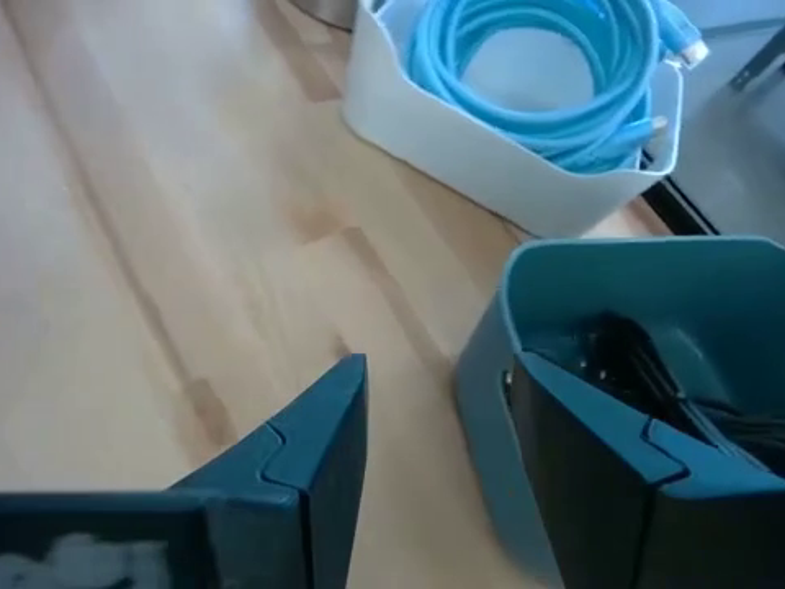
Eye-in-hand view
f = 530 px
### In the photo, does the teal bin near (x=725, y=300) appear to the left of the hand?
Nope.

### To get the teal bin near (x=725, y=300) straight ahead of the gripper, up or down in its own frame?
down

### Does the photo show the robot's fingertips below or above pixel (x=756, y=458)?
Above.

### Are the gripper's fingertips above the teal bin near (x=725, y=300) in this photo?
Nope.

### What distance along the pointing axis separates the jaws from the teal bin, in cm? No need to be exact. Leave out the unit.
19

